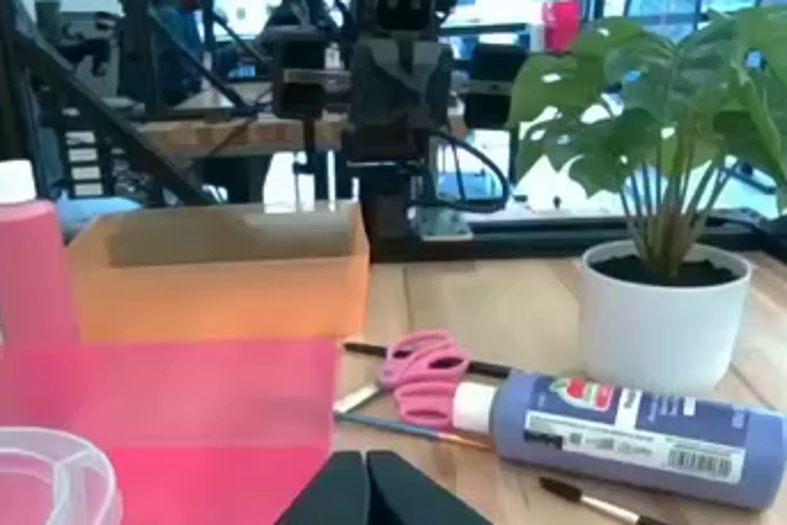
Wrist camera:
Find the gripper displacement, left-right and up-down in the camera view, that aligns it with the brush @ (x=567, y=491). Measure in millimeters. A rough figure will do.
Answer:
Right 126 millimetres and down 144 millimetres
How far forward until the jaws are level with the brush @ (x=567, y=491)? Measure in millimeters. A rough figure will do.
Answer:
~246 millimetres
